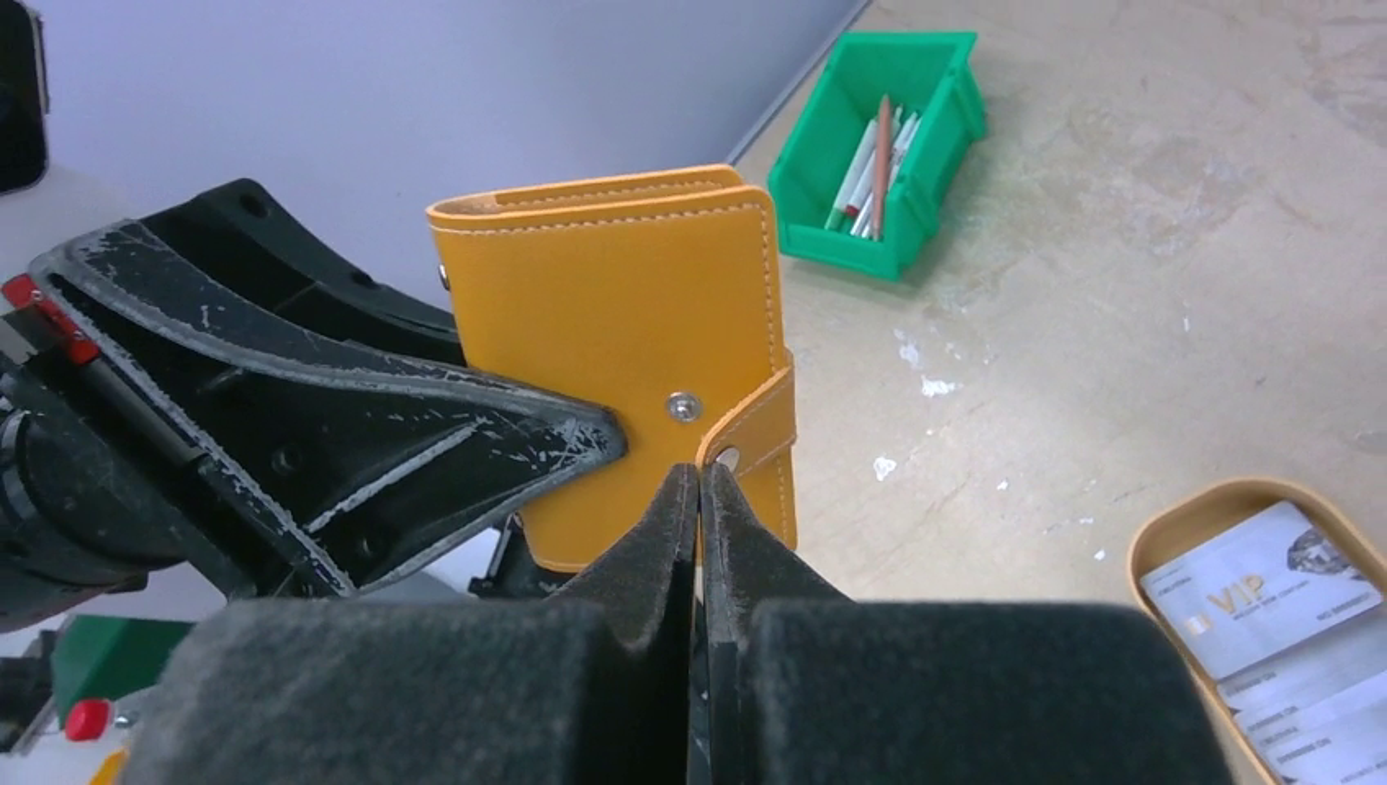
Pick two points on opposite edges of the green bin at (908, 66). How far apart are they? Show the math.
Actual size: about 13.0 cm
Edge pixels: (806, 106), (951, 178)
Size in pixels = sqrt((951 - 806)^2 + (178 - 106)^2) = 162 px
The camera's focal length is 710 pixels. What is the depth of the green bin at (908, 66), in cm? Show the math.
Distance = focal length * actual size / size in pixels = 710 * 13.0 / 162 = 57.0 cm
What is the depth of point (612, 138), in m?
0.690
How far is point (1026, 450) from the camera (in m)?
0.475
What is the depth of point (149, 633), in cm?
104.0
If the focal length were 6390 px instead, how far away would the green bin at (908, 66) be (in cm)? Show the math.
Distance = focal length * actual size / size in pixels = 6390 * 13.0 / 162 = 512.8 cm
